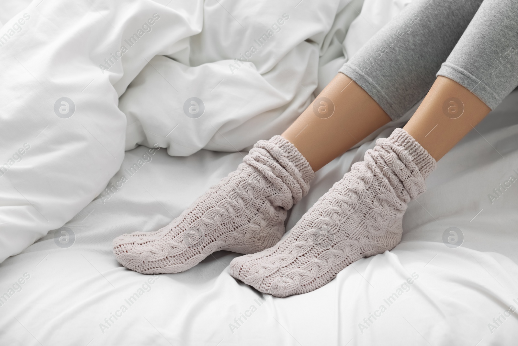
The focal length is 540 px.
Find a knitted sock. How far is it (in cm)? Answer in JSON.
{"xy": [343, 220], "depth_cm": 68.3}
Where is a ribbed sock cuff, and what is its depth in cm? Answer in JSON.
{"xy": [292, 156], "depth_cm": 71.9}
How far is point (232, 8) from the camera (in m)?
0.816
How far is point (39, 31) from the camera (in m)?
0.720
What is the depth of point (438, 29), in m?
0.732
